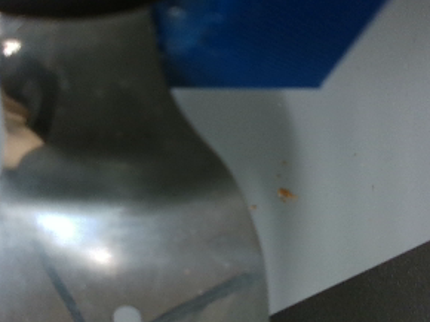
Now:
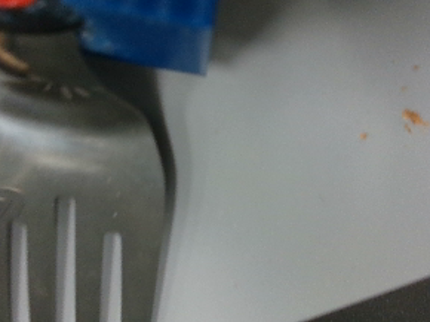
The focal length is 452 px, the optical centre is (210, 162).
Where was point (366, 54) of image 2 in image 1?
[249, 156]
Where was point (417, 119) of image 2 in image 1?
[288, 194]
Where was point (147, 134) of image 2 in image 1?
moved
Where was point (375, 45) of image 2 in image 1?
[254, 151]
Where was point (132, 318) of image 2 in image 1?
out of view
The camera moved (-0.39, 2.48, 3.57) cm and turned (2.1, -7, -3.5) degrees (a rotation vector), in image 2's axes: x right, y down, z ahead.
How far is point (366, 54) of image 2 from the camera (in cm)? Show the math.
Match in image 1: (249, 156)
Lens distortion: small
Without the rotation = (249, 156) rotated by (-2.1, 7, 3.5) degrees = (305, 177)
Parallax in y = 177 - 54 = 123 px
Pixels from centre = 177 - 162 = 15 px
Depth = (focal length * move down - pixels from centre * move ahead) / parallax = (452 * 2.48 - 15 * 3.57) / 123 = (1120.96 - 53.55) / 123 = 1067.41 / 123 = 8.7 cm
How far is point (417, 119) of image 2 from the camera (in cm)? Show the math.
Match in image 1: (288, 194)
Lens distortion: small
Without the rotation = (288, 194) rotated by (-2.1, 7, 3.5) degrees = (344, 218)
Parallax in y = 218 - 119 = 99 px
Pixels from centre = 218 - 162 = 56 px
Depth = (focal length * move down - pixels from centre * move ahead) / parallax = (452 * 2.48 - 56 * 3.57) / 99 = (1120.96 - 199.92) / 99 = 921.04 / 99 = 9.3 cm
